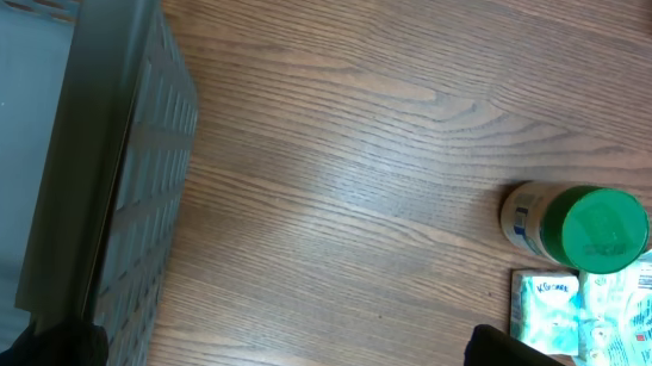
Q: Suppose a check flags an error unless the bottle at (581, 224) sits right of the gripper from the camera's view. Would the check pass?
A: Yes
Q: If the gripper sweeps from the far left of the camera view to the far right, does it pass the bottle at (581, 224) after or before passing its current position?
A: After
